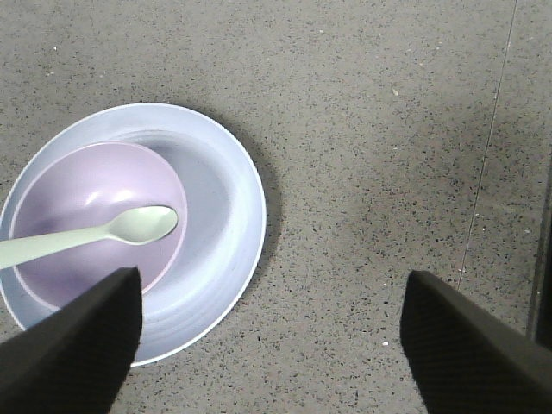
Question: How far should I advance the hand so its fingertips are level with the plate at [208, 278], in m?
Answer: 0.200 m

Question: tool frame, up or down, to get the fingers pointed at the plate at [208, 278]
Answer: Down

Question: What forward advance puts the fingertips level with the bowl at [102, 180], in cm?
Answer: 26.2 cm

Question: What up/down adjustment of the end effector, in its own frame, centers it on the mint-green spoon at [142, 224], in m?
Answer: 0.085 m down

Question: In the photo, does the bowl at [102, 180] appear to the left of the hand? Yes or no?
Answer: Yes

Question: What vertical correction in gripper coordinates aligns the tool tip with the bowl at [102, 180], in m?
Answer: 0.057 m down

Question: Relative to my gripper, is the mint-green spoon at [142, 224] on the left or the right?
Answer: Left

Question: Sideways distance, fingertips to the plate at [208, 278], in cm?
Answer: 5.4 cm left

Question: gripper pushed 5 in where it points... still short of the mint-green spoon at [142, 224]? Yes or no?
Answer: Yes

